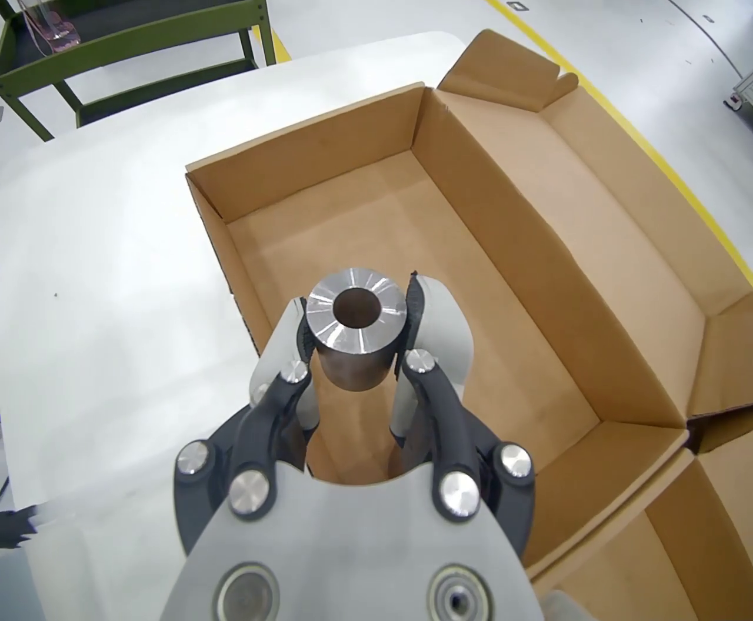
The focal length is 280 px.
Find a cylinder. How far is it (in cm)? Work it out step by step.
Pixel: (365, 356)
Edges: (315, 342), (406, 313)
Size in pixels = √((406 − 315)² + (342 − 313)²) = 96 px
Physical size ≈ 3.7 cm
Depth = focal length × physical size / size in pixels = 280 × 3.7 / 96 = 10.8 cm
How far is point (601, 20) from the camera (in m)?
1.51
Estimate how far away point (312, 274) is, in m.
0.24
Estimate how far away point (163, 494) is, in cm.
19.0
